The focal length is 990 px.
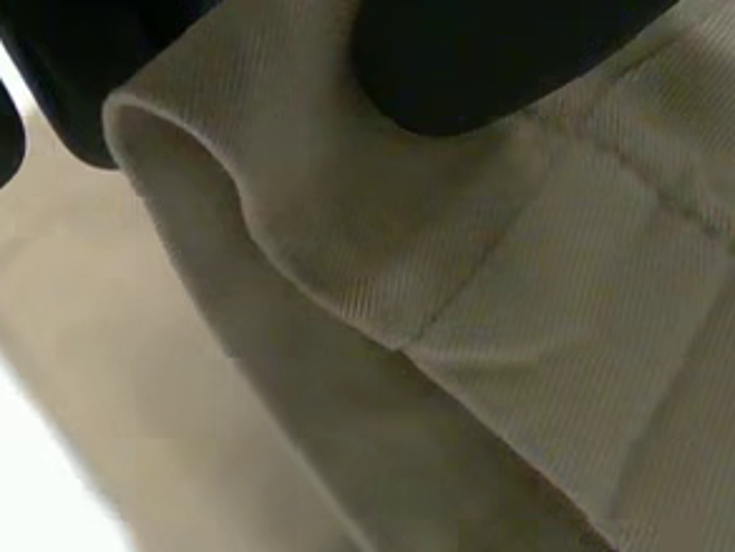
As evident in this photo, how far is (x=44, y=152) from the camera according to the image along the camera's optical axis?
1.347ft

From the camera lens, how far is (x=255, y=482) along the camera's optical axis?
9.82 inches

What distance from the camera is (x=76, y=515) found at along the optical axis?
0.280 meters

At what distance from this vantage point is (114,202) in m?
0.354

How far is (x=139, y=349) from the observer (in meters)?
0.302

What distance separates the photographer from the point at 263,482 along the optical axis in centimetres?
24.8

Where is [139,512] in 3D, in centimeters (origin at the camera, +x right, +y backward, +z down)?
(-6.1, -26.7, 6.3)

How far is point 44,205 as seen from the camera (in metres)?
0.386

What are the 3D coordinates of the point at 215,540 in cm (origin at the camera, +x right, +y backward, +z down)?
(-3.8, -24.7, 6.4)

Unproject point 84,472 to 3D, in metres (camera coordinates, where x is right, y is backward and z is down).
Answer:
(-0.083, -0.287, 0.057)

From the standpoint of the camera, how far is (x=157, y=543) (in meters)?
0.257

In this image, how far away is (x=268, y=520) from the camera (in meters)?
0.242
